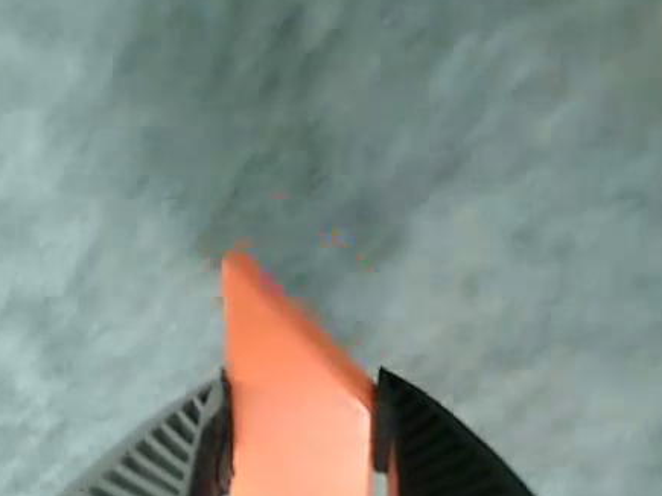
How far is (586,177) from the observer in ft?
0.449

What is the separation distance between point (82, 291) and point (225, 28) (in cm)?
6.3

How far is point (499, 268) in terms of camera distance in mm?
144

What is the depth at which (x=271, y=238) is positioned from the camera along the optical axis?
14.1cm

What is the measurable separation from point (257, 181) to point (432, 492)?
0.229 ft

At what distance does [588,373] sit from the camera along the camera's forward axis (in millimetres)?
154

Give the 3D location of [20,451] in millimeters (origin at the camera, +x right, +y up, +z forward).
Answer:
(-76, -50, 167)

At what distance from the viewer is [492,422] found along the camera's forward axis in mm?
158

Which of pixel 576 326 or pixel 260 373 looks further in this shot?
pixel 576 326

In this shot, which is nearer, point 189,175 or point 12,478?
point 189,175

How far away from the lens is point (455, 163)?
0.444 ft

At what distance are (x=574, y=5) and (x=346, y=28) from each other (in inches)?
1.59

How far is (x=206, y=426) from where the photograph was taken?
10.5 centimetres

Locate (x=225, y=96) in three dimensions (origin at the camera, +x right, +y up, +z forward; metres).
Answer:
(-0.020, 0.028, 0.130)

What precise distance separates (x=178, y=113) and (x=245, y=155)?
0.58 inches

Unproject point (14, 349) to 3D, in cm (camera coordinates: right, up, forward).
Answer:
(-7.1, -2.3, 15.4)

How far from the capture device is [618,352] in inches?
6.01

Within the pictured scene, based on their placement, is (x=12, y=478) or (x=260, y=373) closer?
(x=260, y=373)

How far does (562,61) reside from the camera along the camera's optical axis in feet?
0.420

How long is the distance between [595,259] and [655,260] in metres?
0.012

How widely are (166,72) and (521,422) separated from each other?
10.8cm
